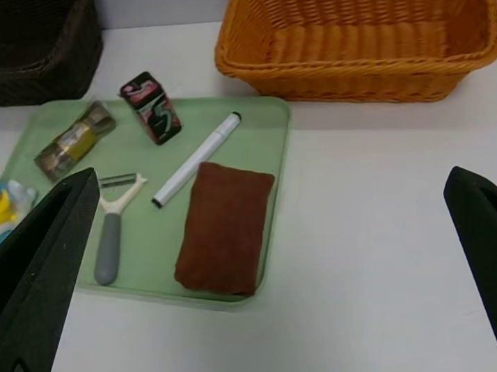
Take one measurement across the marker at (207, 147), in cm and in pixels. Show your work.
True size ≈ 15.0 cm
Endpoints: (155, 204), (239, 114)
Size in pixels = √((239 − 155)² + (204 − 114)²) = 123 px
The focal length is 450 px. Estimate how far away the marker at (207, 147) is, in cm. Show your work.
Distance = focal length × true size ÷ size in pixels = 450 × 15.0 ÷ 123 = 54.9 cm
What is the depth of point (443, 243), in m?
0.433
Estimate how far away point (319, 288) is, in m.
0.436
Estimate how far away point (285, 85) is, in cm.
52.2
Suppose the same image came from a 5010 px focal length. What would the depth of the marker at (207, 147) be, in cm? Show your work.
Distance = focal length × true size ÷ size in pixels = 5010 × 15.0 ÷ 123 = 611.0 cm
